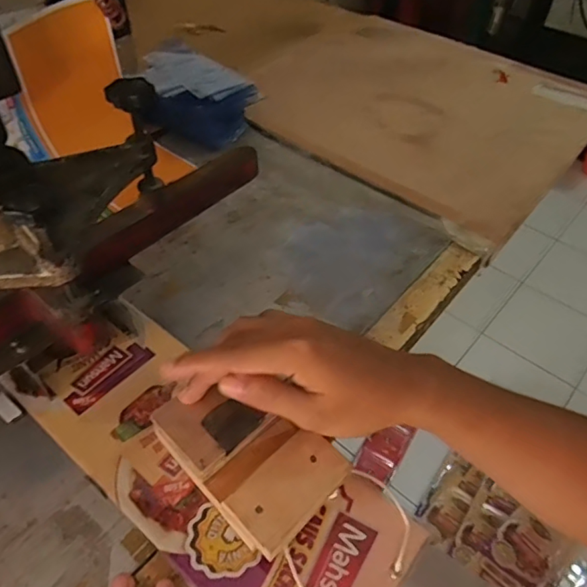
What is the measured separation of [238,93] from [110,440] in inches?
18.13

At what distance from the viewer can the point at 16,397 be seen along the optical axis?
16.19 inches

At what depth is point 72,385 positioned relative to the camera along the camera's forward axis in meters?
0.421

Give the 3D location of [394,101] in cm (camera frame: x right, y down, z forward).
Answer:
(15.1, -28.6, 76.0)

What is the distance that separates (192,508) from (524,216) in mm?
456

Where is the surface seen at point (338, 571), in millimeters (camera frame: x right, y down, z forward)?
(29, 180, 330)

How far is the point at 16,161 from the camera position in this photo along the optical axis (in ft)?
1.093

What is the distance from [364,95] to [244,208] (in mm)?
298

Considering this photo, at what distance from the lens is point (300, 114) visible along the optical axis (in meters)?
0.697

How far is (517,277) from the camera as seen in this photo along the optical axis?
1.849 m

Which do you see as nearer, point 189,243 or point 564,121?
point 189,243

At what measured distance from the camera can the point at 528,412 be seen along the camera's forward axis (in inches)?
14.90

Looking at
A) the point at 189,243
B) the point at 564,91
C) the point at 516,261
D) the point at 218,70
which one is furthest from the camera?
the point at 516,261

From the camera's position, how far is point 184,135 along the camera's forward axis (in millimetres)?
672

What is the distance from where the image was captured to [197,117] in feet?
2.169

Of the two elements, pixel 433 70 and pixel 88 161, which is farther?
pixel 433 70

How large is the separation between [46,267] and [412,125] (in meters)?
0.542

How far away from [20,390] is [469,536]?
108.4cm

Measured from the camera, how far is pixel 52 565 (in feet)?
1.093

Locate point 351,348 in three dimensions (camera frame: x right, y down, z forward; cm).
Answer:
(3.9, 3.6, 33.8)

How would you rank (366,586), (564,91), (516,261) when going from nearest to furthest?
(366,586), (564,91), (516,261)

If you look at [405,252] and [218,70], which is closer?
[405,252]

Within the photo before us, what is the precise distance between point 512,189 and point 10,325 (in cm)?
54.5
